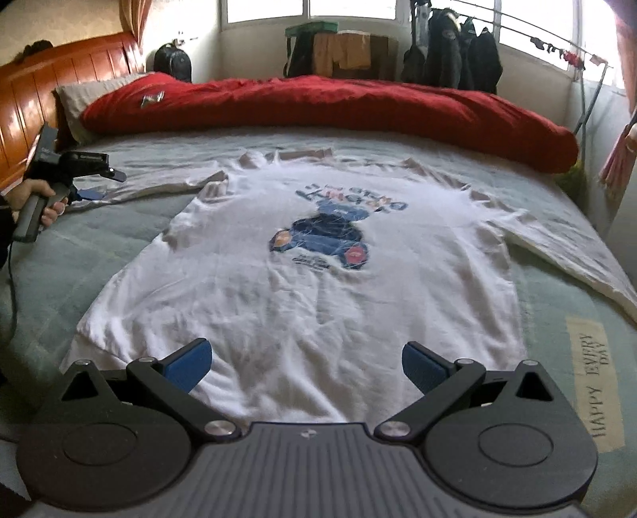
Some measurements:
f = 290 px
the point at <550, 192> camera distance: 19.3 inches
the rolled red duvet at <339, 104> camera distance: 26.1 inches
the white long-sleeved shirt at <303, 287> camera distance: 10.3 inches
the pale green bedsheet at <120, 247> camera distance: 12.5 inches
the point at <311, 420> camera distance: 6.9 inches
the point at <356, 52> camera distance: 55.3 inches
